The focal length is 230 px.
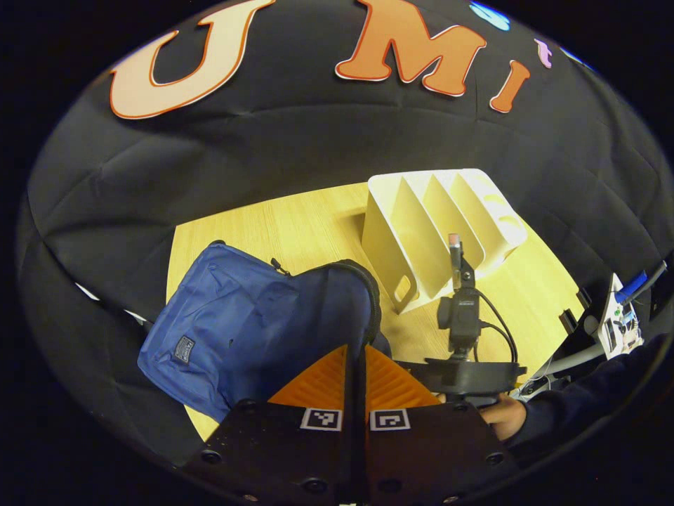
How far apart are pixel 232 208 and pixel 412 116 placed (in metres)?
0.56

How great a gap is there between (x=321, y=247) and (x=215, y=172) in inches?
13.08

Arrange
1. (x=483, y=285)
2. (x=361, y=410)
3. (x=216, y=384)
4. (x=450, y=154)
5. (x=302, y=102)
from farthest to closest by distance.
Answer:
1. (x=450, y=154)
2. (x=483, y=285)
3. (x=302, y=102)
4. (x=216, y=384)
5. (x=361, y=410)

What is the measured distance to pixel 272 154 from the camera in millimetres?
464

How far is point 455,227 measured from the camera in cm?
41.7

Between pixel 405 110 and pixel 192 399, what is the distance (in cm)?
75.9

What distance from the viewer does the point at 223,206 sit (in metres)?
0.56

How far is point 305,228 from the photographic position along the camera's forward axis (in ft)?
1.86

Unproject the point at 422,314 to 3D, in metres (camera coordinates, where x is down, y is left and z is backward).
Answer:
(0.143, -0.173, -0.420)

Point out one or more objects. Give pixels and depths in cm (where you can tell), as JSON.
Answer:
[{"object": "desk", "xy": [294, 225], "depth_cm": 57.4}, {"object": "white bookshelf", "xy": [435, 225]}, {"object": "blue schoolbag", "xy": [239, 323], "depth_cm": 30.8}]

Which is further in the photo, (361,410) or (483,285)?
(483,285)

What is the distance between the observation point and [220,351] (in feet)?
0.90

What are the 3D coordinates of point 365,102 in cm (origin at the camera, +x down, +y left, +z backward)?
(-37.3, -5.6, -38.4)

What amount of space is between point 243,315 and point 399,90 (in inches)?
23.32

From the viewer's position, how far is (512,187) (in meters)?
0.89

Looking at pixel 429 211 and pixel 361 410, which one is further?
pixel 429 211

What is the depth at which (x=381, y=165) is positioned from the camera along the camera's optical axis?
23.67 inches

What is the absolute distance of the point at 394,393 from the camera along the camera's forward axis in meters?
0.08
